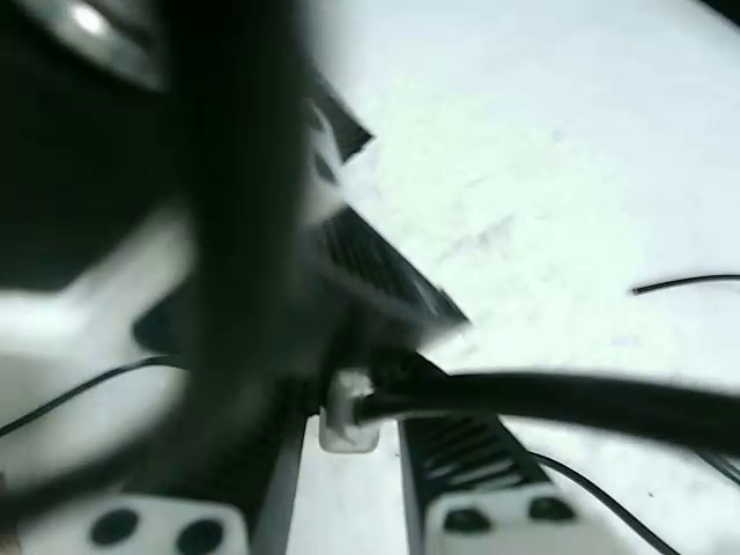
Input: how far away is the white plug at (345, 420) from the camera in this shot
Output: 12.0 cm
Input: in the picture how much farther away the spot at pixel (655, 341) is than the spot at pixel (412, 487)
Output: 16.0 cm
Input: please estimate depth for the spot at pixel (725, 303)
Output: 25.7 cm
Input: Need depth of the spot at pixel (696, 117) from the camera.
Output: 32.6 cm
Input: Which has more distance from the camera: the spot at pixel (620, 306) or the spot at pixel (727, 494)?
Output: the spot at pixel (620, 306)
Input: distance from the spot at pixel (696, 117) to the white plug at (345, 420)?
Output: 32.1 cm
